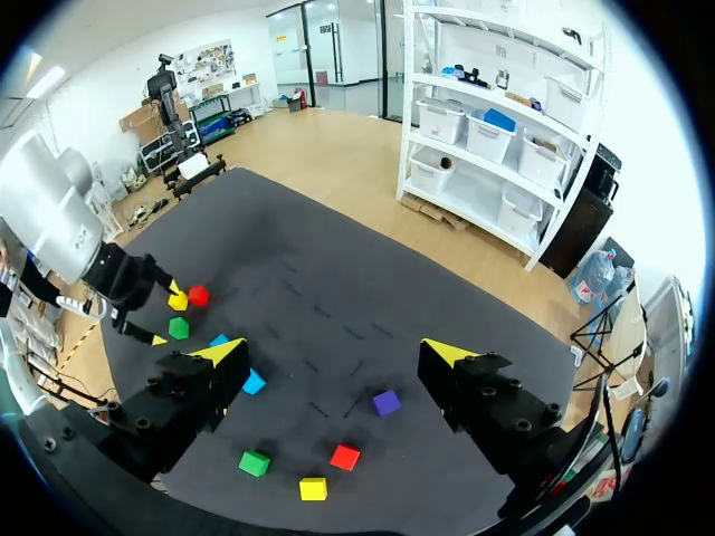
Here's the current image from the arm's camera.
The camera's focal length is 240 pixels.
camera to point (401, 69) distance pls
2.28 m
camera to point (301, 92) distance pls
3.23 m
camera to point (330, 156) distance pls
2.22 m
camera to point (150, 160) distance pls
2.19 m
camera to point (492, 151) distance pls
1.01 m
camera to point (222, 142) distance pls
2.84 m
